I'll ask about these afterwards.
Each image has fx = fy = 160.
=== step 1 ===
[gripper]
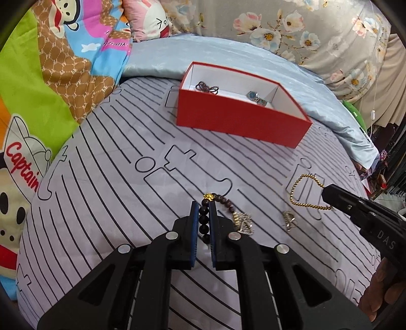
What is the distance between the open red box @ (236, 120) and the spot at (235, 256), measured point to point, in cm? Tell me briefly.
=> Approximately 19.8cm.
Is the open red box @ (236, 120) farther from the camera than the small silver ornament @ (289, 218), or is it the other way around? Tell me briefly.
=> The open red box is further.
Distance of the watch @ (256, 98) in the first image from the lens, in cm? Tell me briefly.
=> Estimated at 34.6cm.
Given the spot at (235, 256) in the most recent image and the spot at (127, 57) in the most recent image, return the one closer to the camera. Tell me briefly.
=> The spot at (235, 256) in the most recent image is closer to the camera.
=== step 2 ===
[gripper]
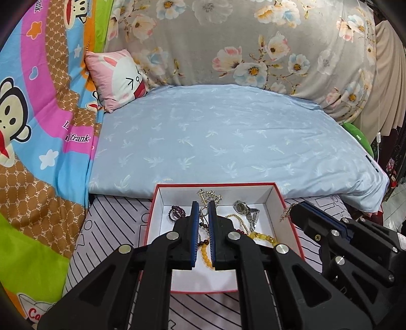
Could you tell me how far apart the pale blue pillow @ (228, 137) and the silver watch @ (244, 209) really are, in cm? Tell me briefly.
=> Estimated: 24.0cm.
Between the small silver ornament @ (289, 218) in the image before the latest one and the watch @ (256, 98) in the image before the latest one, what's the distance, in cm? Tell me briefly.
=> Close to 29.4cm.
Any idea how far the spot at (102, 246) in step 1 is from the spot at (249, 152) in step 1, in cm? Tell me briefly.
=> The distance is about 22.9cm.
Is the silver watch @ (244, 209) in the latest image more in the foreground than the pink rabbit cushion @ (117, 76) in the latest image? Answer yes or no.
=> yes
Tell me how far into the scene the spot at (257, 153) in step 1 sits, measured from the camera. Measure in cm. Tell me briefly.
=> It's 23.1cm away.
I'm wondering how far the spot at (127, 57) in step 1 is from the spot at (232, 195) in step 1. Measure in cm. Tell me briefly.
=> approx 46.2cm
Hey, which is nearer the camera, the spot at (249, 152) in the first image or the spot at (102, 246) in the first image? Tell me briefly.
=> The spot at (102, 246) in the first image is in front.
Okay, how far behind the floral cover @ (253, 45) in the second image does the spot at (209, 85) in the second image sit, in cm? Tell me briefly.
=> It's 20.5cm farther away.
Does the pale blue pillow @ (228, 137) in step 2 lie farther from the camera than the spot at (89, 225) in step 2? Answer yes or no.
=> yes
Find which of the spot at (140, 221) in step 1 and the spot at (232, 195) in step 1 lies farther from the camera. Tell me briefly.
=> The spot at (232, 195) in step 1 is the more distant one.
